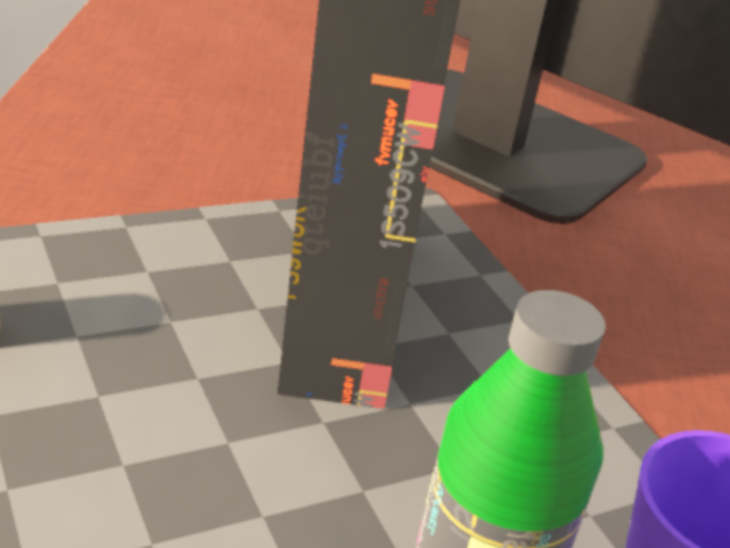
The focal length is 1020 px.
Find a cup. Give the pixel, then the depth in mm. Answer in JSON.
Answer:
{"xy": [729, 519], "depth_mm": 455}

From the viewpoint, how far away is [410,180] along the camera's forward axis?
1.564ft

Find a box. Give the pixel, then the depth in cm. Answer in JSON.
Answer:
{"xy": [375, 93], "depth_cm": 45.4}

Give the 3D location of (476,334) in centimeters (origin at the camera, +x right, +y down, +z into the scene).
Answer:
(6.9, 3.7, 62.4)

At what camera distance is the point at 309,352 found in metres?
0.537

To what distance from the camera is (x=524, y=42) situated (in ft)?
2.514

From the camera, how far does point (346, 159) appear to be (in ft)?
1.552

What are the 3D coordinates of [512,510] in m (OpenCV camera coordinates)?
(0.051, 0.081, 0.345)

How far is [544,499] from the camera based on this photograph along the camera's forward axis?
342mm

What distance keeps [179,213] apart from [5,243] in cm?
11.1

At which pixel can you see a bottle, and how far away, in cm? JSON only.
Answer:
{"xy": [504, 507], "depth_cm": 34.6}

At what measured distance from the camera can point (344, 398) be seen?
1.814 ft

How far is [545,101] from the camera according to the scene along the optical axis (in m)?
0.942

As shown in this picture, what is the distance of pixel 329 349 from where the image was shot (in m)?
0.535
